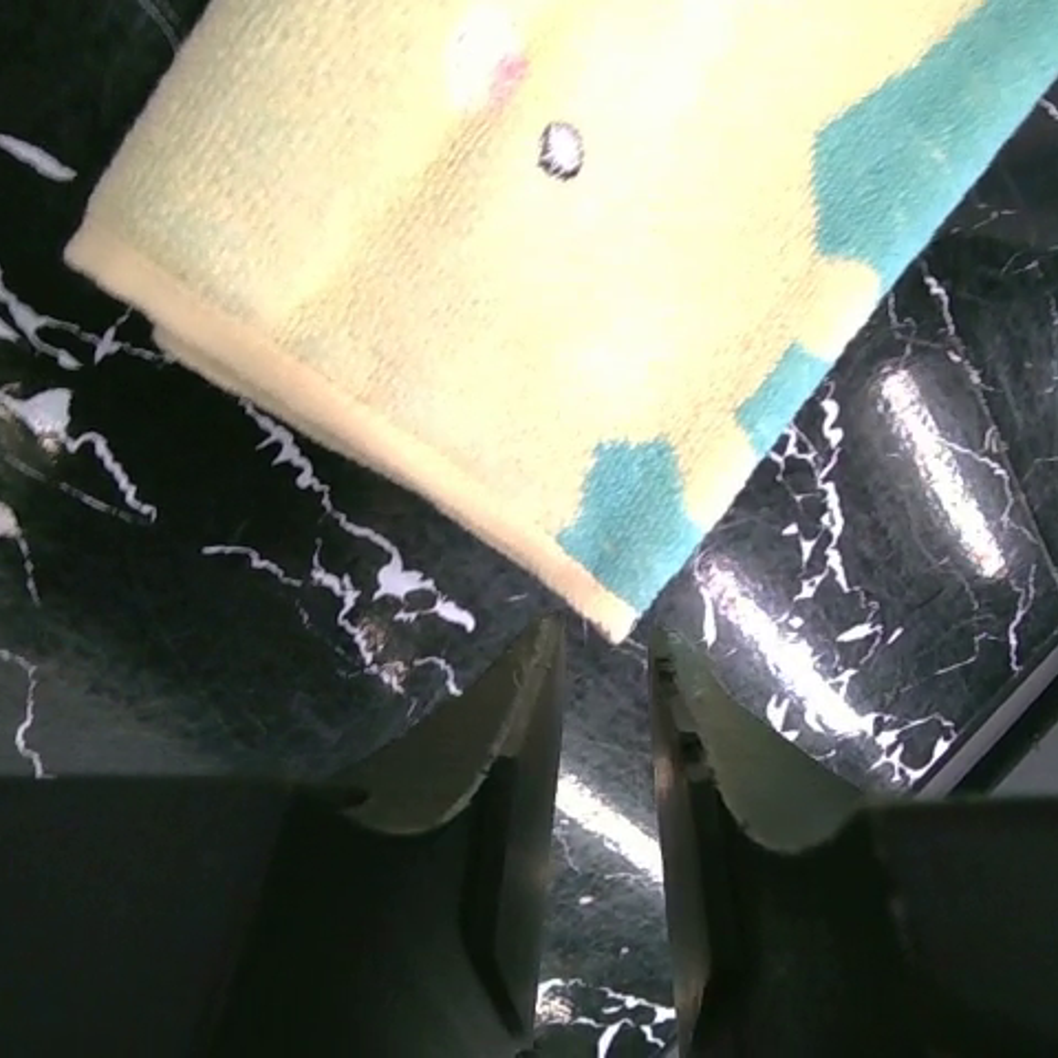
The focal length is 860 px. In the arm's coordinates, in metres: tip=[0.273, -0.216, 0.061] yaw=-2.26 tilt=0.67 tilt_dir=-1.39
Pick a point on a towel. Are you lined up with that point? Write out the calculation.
Towel: pixel (541, 254)
Where the gripper would land if it went straight down: (565, 609)
Offset right in the image ≈ -0.001 m
Offset up in the image ≈ 0.064 m
Image right, in the arm's axes = (cos(yaw), sin(yaw)) = (cos(-2.26), sin(-2.26)) = (-0.636, -0.772)
Image up, in the arm's axes = (-sin(yaw), cos(yaw)) = (0.772, -0.636)
Move = offset right × image right + offset up × image up = -0.001 × (-0.636, -0.772) + 0.064 × (0.772, -0.636) = (0.050, -0.040) m
Goal = tip + move = (0.273, -0.216) + (0.050, -0.040) = (0.323, -0.256) m
Length of the move = √(0.050² + (-0.040)²) = 0.064 m
Lined up (within 0.02 m)? 0.064 ≥ 0.02, so no
